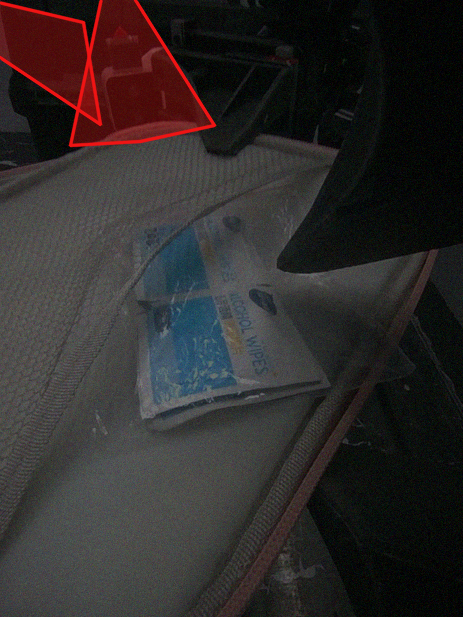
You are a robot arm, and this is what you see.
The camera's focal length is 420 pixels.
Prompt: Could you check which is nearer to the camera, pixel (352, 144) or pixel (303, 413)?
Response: pixel (352, 144)

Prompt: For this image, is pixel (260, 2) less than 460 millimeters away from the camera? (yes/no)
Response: yes

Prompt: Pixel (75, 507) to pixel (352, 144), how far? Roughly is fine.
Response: 108 millimeters

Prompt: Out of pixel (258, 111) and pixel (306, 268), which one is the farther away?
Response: pixel (258, 111)

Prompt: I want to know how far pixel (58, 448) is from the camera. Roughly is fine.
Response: 112 millimeters

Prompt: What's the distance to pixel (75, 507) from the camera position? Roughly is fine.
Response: 105 millimeters

